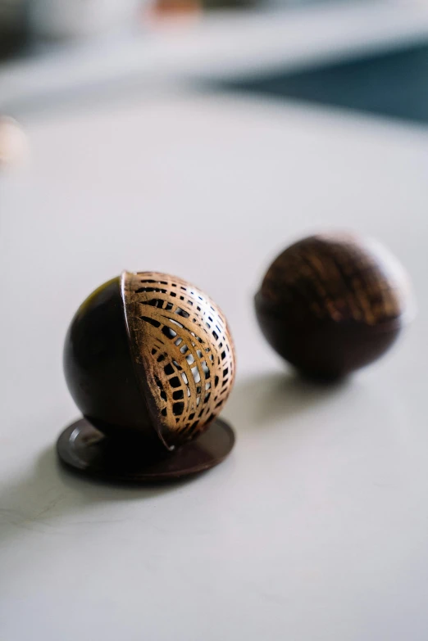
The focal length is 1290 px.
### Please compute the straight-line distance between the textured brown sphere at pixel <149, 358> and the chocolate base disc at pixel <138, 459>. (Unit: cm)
Straight line: 3.0 centimeters.

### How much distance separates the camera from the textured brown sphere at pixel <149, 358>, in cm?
Around 28.8 centimeters.

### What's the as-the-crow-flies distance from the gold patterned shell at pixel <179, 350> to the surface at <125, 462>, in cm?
roughly 3.3 centimeters

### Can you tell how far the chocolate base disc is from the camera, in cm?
The camera is 30.5 centimeters from the chocolate base disc.

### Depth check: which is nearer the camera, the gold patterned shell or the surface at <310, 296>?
The closer one is the gold patterned shell.

